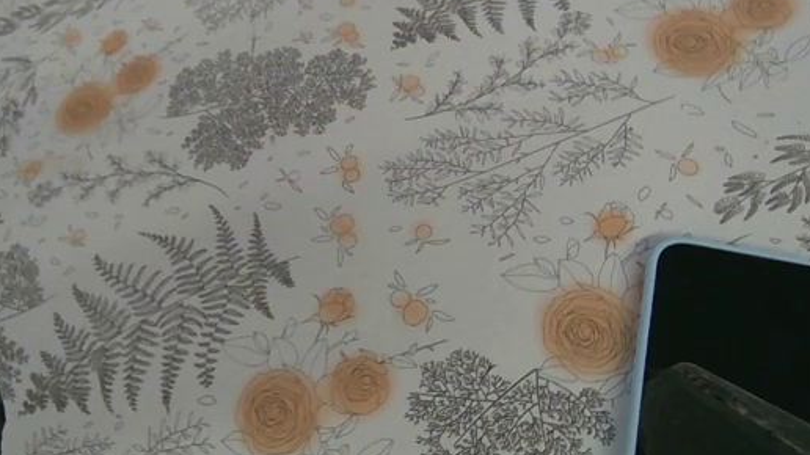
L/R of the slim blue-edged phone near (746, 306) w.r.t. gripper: Right
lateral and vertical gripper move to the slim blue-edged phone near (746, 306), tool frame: Right: 0.179 meters / down: 0.102 meters
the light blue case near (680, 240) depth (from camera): 0.301 meters
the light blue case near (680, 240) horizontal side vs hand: Right
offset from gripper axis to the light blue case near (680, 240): Right: 0.162 meters / down: 0.088 meters
